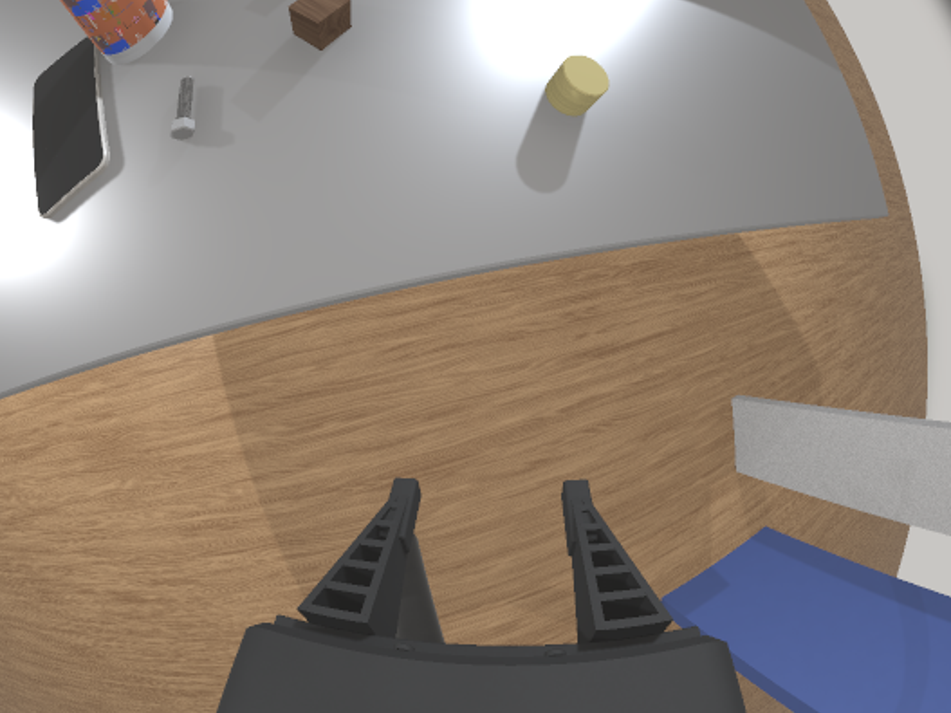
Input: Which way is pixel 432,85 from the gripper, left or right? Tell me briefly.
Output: To reach pixel 432,85, the hand has to go left.
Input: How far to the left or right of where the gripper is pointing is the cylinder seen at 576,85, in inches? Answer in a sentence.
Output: Lining my fingers up with the cylinder seen at 576,85 takes a sideways move of 1.9 inches right.
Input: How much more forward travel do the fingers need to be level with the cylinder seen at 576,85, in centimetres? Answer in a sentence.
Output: For the fingertips to be even with the cylinder seen at 576,85, the arm must advance 18.0 centimetres.
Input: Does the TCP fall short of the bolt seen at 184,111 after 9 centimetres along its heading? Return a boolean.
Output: True
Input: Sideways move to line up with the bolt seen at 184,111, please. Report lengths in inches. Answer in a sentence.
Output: With respect to the gripper tips, the lateral displacement of the bolt seen at 184,111 is 7.7 inches left.
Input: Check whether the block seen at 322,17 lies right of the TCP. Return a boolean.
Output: False
